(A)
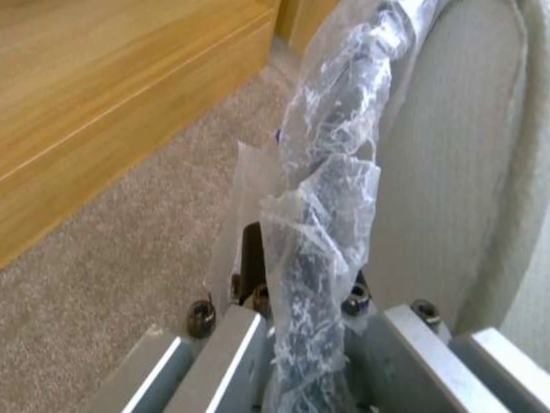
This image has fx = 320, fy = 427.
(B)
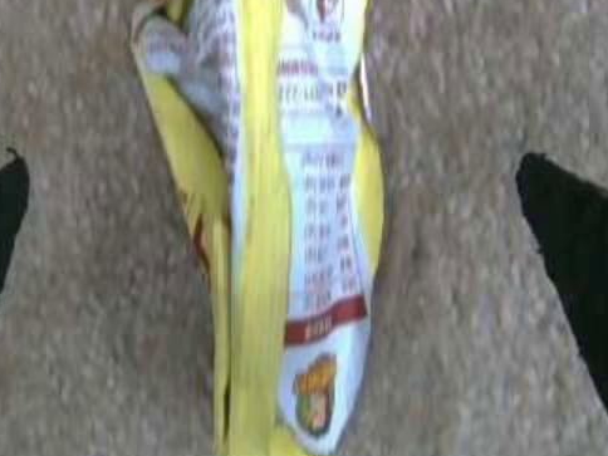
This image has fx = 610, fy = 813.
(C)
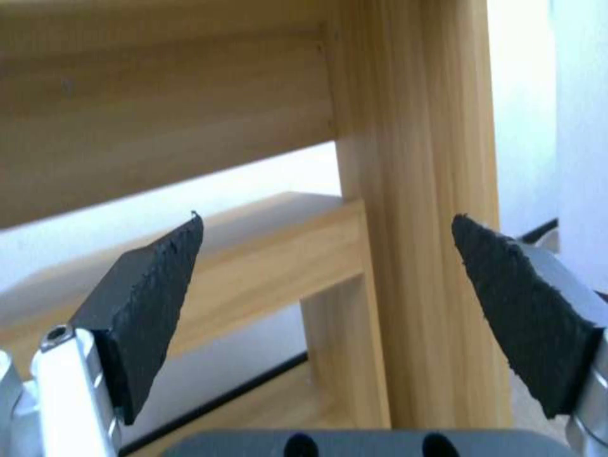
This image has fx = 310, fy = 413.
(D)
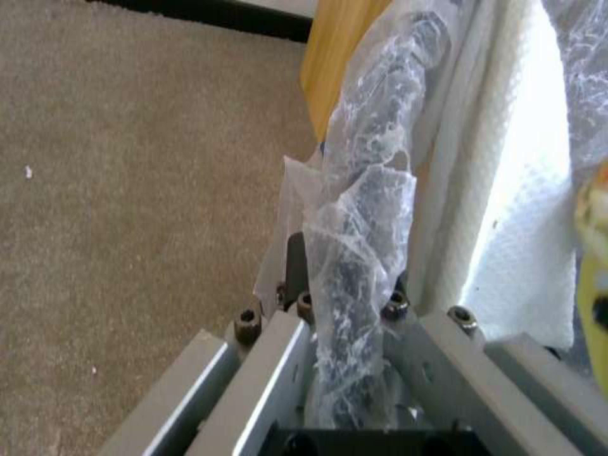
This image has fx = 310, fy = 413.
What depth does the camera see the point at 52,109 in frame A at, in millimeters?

The scene depth at the point at 52,109 in frame A is 296mm.

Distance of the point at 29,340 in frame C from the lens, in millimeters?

Along the camera's viewing axis, the point at 29,340 in frame C is 312mm out.

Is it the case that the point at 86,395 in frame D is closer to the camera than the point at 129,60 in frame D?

Yes

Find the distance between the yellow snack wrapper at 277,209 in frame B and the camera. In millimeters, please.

The yellow snack wrapper at 277,209 in frame B has a depth from the camera of 125mm.

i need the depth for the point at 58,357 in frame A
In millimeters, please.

The scene depth at the point at 58,357 in frame A is 270mm.

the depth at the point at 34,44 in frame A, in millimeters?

The distance from the camera to the point at 34,44 in frame A is 322mm.

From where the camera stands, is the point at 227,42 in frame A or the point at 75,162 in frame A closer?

Of the point at 227,42 in frame A and the point at 75,162 in frame A, the shallower in depth is the point at 75,162 in frame A.

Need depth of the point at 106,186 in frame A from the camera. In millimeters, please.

From the lens, the point at 106,186 in frame A is about 360mm away.

